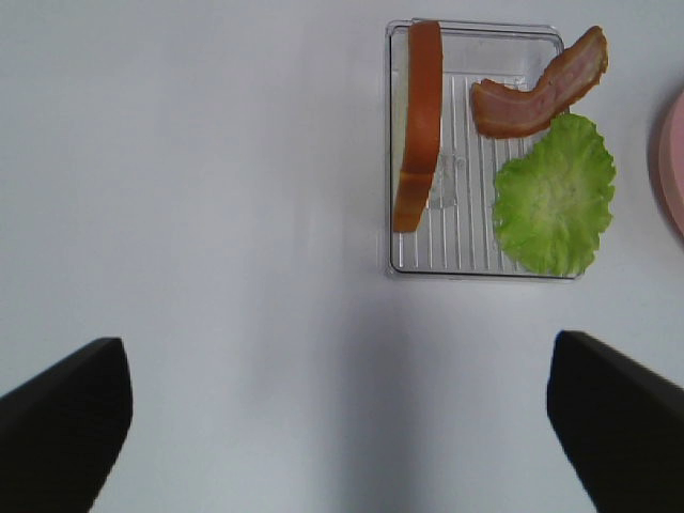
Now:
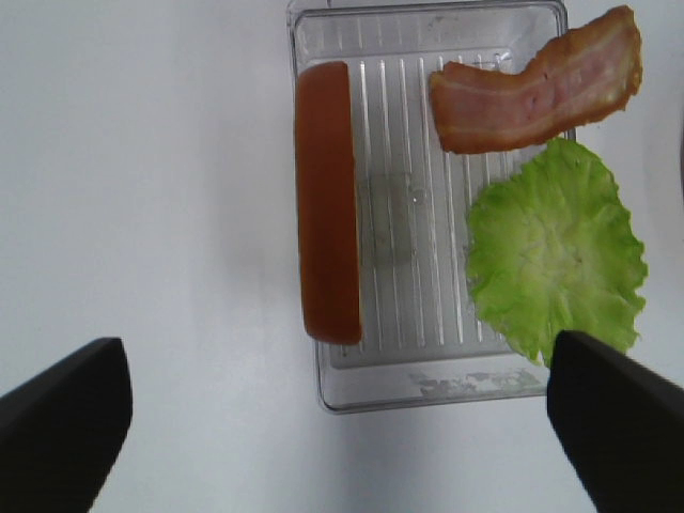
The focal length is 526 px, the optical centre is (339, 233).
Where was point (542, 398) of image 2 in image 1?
[549, 315]
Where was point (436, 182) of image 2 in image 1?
[473, 155]
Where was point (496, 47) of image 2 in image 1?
[516, 75]
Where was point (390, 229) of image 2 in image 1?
[439, 183]
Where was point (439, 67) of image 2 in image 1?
[478, 82]
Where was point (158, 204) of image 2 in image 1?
[281, 149]
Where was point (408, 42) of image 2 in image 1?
[457, 64]
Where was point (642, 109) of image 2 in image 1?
[617, 124]
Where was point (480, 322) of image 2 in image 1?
[502, 253]
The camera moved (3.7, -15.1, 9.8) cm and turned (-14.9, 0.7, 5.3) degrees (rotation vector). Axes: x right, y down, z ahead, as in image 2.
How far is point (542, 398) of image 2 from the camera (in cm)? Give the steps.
Match in image 1: (549, 315)
Lens distortion: small
Corrected for the turn = (549, 315) rotated by (14.9, -0.7, -5.3) degrees = (542, 158)
Parallax in y = 158 − 398 = -240 px
Pixels from centre = 158 − 233 = -75 px
Depth = (focal length × move down − pixels from centre × move ahead) ÷ parallax = (526 × (-15.1) − (-75) × 9.8) ÷ (-240) = (-7942.6 − (-735)) ÷ (-240) = -7207.6 ÷ (-240) = 30.0 cm
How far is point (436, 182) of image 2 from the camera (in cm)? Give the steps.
Match in image 1: (473, 155)
Lens distortion: small
Corrected for the turn = (473, 155) rotated by (14.9, -0.7, -5.3) degrees = (462, -6)
Parallax in y = -6 − 182 = -188 px
Pixels from centre = -6 − 233 = -239 px
Depth = (focal length × move down − pixels from centre × move ahead) ÷ parallax = (526 × (-15.1) − (-239) × 9.8) ÷ (-188) = (-7942.6 − (-2342.2)) ÷ (-188) = -5600.4 ÷ (-188) = 29.8 cm
